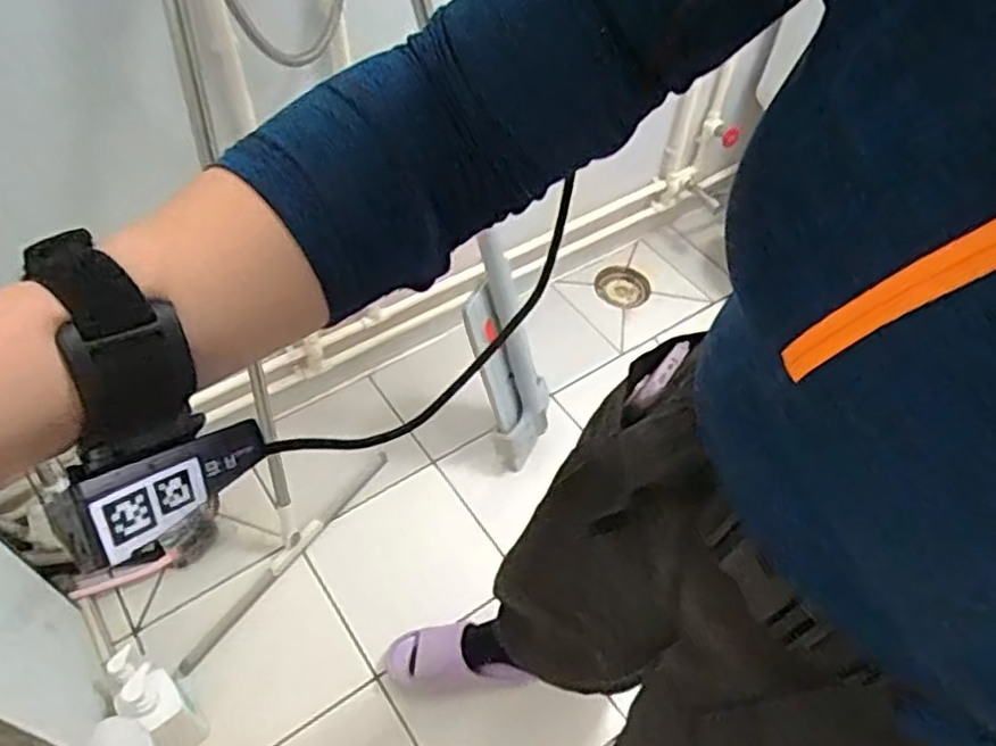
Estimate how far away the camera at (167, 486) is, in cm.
26.6
